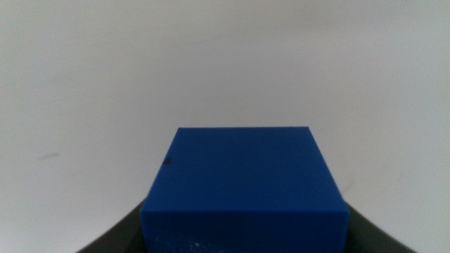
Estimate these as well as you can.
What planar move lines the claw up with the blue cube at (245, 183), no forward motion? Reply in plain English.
Needs 0.1 centimeters right and 1.7 centimeters up to point at the blue cube at (245, 183).
